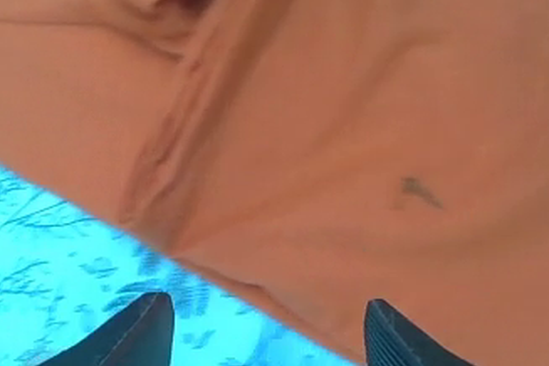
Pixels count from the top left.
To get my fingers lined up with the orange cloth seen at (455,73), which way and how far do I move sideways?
Right by 64 mm.
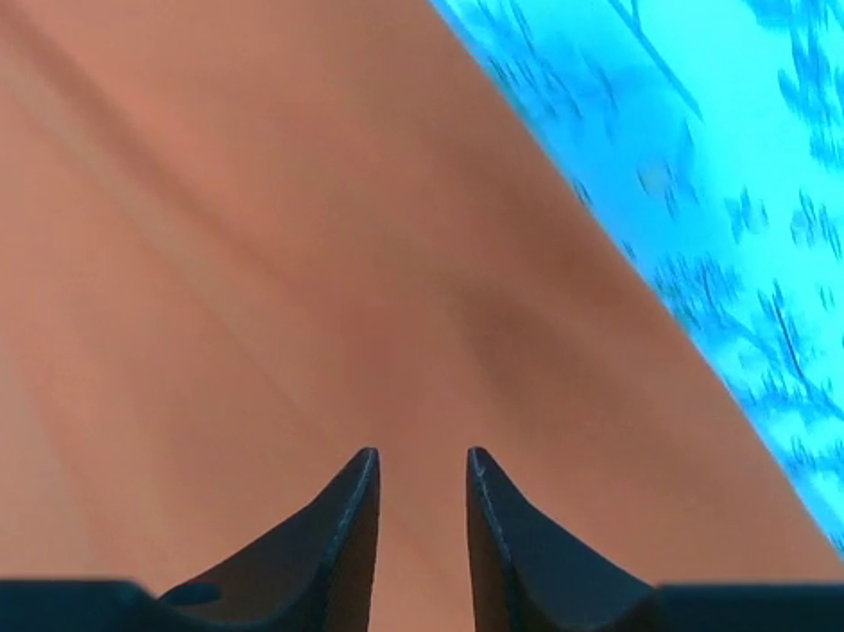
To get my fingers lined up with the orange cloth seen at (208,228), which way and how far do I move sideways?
Left by 64 mm.
